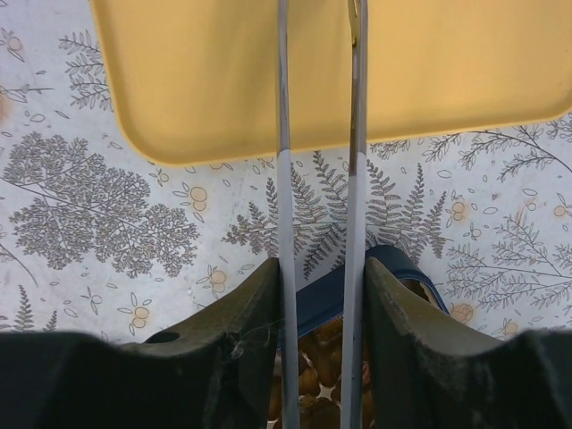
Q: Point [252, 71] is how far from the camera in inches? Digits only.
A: 9.8
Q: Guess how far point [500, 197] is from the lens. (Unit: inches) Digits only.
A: 10.4
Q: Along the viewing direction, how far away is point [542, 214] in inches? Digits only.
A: 10.5
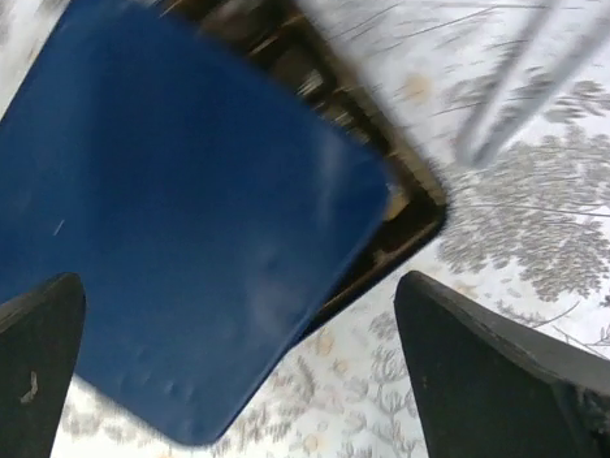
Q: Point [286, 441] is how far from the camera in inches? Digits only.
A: 14.6
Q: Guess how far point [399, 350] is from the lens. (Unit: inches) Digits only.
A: 14.5
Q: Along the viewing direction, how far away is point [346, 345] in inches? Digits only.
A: 14.4
